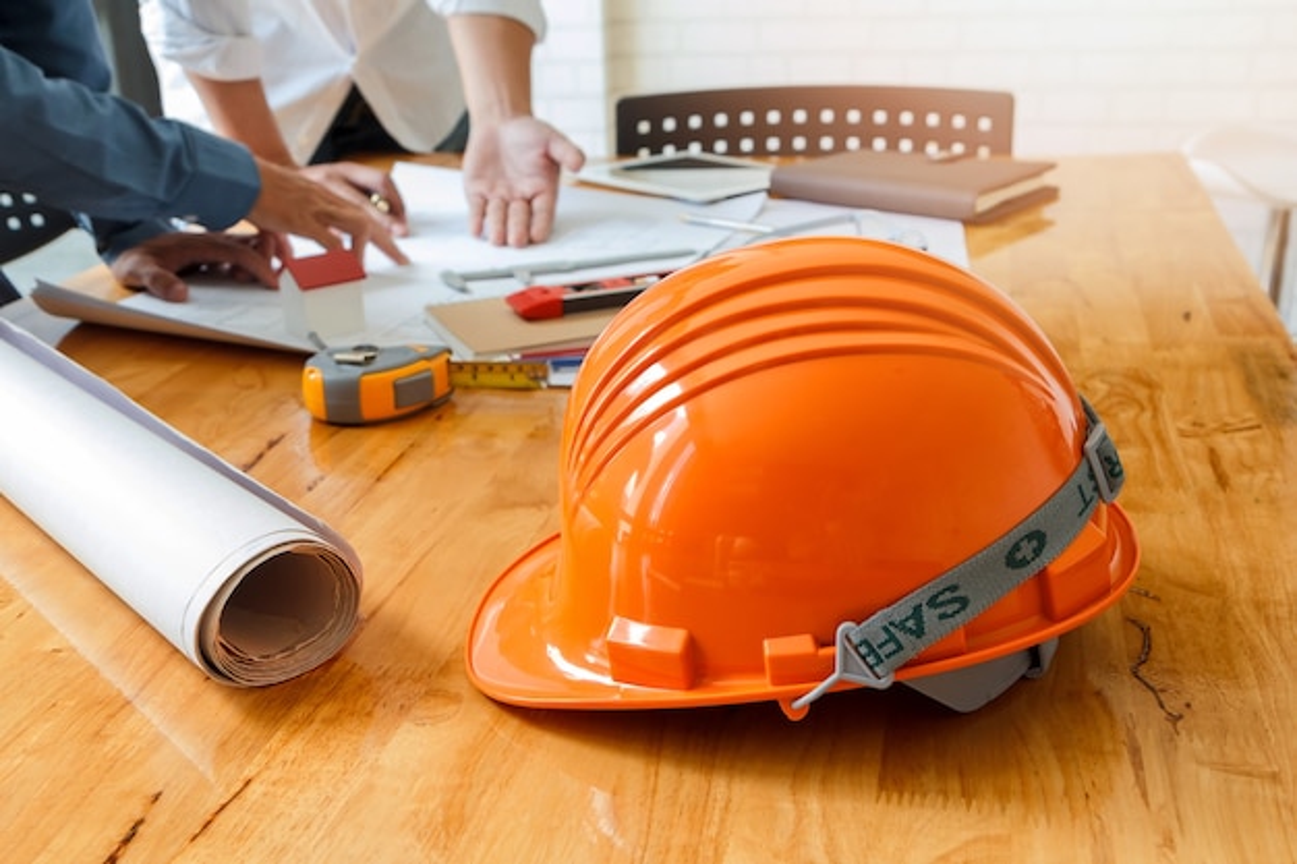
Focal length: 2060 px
The orange safety helmet at column 815, row 492 has a width of 20cm.
Measured along its longest side, the larger of the paper document at column 523, row 270 and the measuring tape at column 400, row 380 is the paper document.
Physically, the orange safety helmet at column 815, row 492 is about 29cm in length.
In real life, the notebook at column 918, row 183 is about 22cm long.
Depth-wise, of the orange safety helmet at column 815, row 492 and the notebook at column 918, row 183, the nearer is the orange safety helmet.
